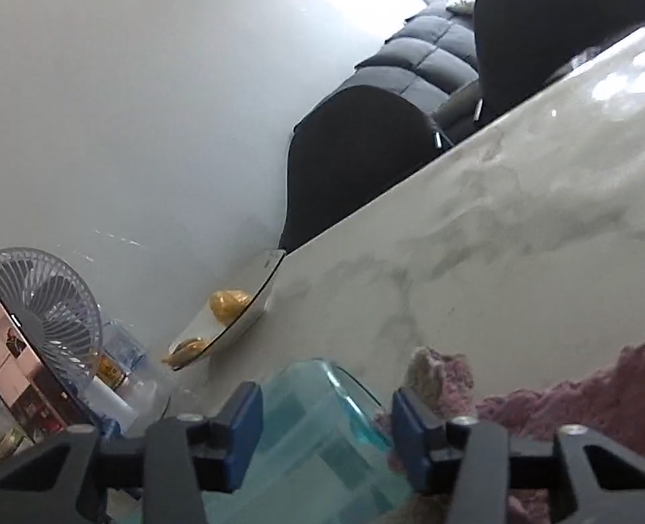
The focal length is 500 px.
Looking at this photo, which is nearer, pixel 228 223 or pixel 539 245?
pixel 539 245

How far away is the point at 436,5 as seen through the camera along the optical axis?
3.08 metres

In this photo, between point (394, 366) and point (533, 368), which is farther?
point (394, 366)

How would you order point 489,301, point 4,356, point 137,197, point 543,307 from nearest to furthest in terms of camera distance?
point 543,307 → point 489,301 → point 4,356 → point 137,197

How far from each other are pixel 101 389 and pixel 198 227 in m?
0.68

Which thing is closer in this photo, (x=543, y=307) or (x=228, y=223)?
(x=543, y=307)

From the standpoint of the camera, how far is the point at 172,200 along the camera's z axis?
43.18 inches

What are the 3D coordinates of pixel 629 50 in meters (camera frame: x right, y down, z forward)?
(0.249, -0.175, 0.324)

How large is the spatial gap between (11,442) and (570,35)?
122.1 cm

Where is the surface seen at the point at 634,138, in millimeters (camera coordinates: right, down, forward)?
(176, -72, 237)

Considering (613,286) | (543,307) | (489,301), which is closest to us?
(613,286)

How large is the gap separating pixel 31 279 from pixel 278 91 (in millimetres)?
1272

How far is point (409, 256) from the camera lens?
0.35m

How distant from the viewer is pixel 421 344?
0.26m

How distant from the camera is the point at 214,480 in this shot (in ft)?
0.28

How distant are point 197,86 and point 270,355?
1115mm

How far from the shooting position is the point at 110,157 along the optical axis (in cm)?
101.9

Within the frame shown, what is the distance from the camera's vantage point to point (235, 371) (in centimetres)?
43.7

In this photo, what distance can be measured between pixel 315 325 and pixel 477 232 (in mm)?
146

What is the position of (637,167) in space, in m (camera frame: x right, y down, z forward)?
(0.162, -0.051, 0.217)

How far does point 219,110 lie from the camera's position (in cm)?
134.0

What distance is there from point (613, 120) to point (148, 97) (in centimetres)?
114.4

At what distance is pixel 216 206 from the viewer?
118.9cm
